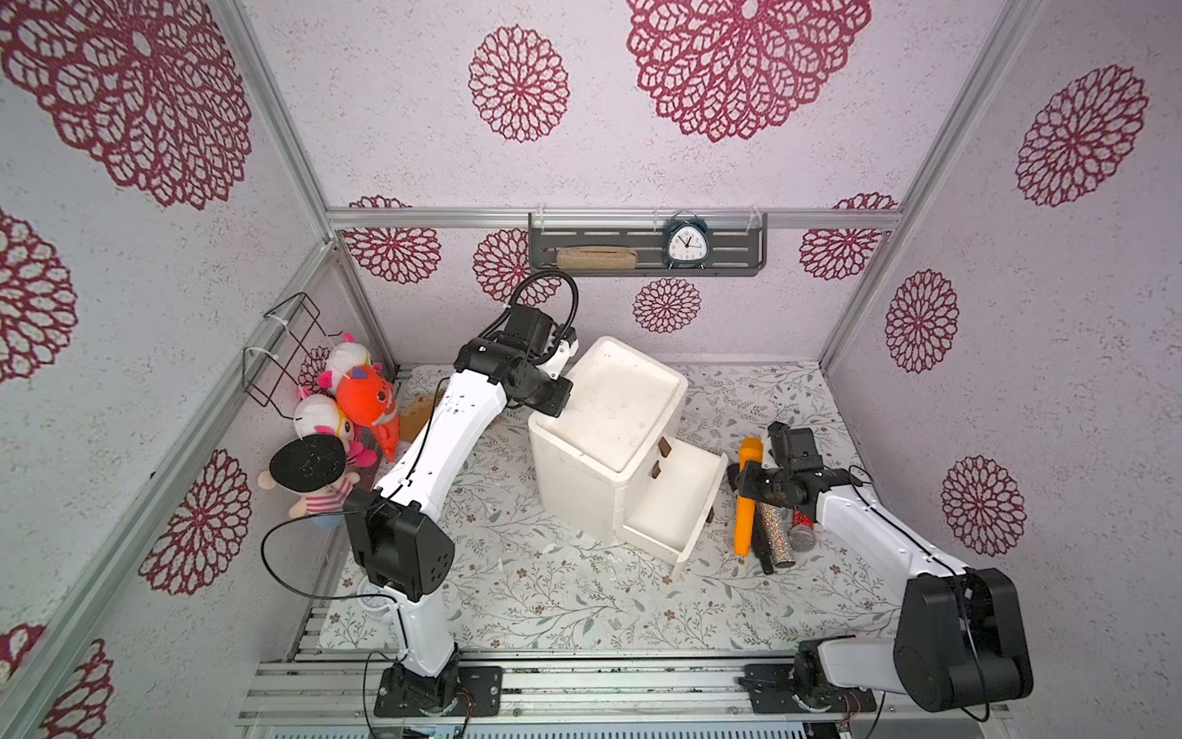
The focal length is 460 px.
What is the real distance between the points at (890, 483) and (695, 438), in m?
0.438
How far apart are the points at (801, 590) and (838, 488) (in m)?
0.351
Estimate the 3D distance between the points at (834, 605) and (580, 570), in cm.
47.5
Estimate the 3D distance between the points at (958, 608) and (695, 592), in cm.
45.7
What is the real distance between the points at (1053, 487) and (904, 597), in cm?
43.3
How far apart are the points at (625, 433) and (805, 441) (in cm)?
28.5
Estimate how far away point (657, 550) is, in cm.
84.2
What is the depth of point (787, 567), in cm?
88.7
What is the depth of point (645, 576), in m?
0.883
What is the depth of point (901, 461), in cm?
98.9
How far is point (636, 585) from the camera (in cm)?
87.0
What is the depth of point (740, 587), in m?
0.868
